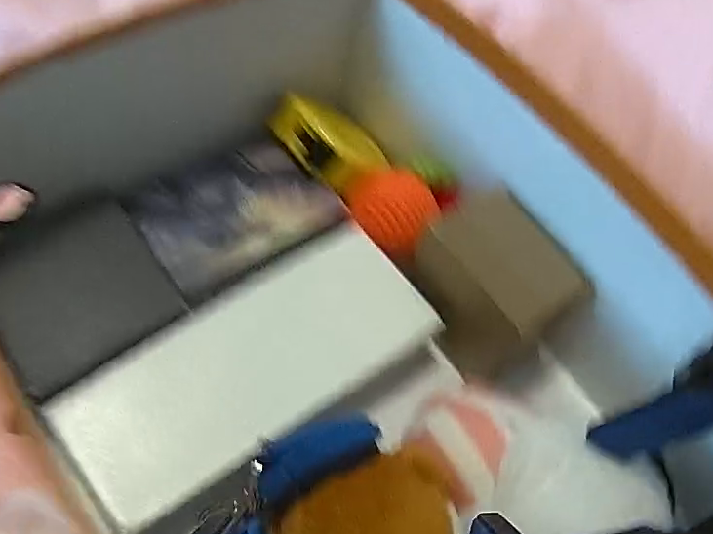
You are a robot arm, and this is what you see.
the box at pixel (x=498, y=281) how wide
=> 2.3 in.
